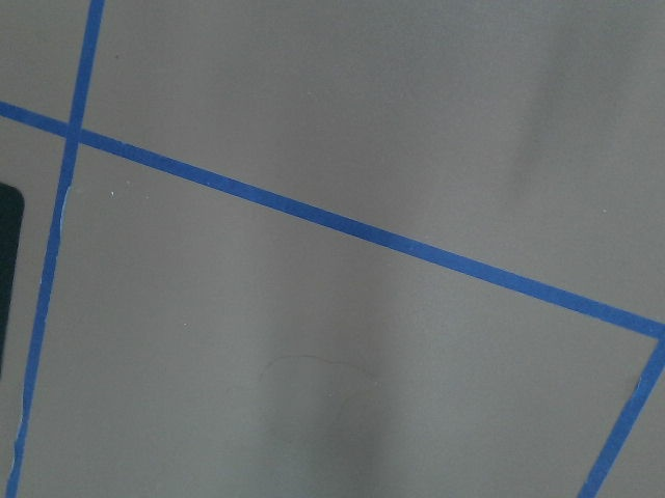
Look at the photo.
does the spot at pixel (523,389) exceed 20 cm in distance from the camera Yes.
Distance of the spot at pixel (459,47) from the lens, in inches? 10.7 in.
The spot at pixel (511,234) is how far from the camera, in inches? 11.3 in.
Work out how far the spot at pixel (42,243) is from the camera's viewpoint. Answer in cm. 34.7 cm.
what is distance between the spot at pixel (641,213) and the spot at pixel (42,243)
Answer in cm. 39.5 cm.
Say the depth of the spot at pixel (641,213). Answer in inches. 10.7 in.
